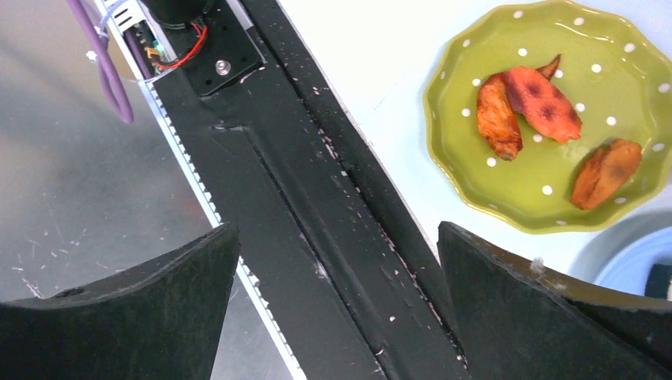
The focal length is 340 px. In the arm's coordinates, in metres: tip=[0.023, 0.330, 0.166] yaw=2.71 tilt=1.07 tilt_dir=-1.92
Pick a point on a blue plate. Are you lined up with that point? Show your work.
Blue plate: at (624, 275)
Spot straight below the gripper: (365, 242)
Gap right in the image ≈ 0.200 m
Gap up in the image ≈ -0.027 m
Image right, in the arm's axes = (cos(yaw), sin(yaw)) = (cos(2.71), sin(2.71)) = (-0.908, 0.418)
Image up, in the arm's axes = (-sin(yaw), cos(yaw)) = (-0.418, -0.908)
Move = gap right × image right + gap up × image up = 0.200 × (-0.908, 0.418) + (-0.027) × (-0.418, -0.908) = (-0.170, 0.108) m
Target = tip + move = (0.023, 0.330) + (-0.170, 0.108) = (-0.147, 0.438) m
Length of the move = √((-0.170)² + 0.108²) = 0.201 m
Lined up (within 0.02 m)? 0.201 ≥ 0.02, so no
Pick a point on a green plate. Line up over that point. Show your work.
Green plate: at (612, 78)
Spot straight below the gripper: (365, 242)
Gap right in the image ≈ 0.207 m
Gap up in the image ≈ 0.133 m
Image right, in the arm's axes = (cos(yaw), sin(yaw)) = (cos(2.71), sin(2.71)) = (-0.908, 0.418)
Image up, in the arm's axes = (-sin(yaw), cos(yaw)) = (-0.418, -0.908)
Move = gap right × image right + gap up × image up = 0.207 × (-0.908, 0.418) + 0.133 × (-0.418, -0.908) = (-0.244, -0.034) m
Target = tip + move = (0.023, 0.330) + (-0.244, -0.034) = (-0.221, 0.296) m
Length of the move = √((-0.244)² + (-0.034)²) = 0.246 m
Lined up before moving (within 0.02 m)? 0.246 ≥ 0.02, so no
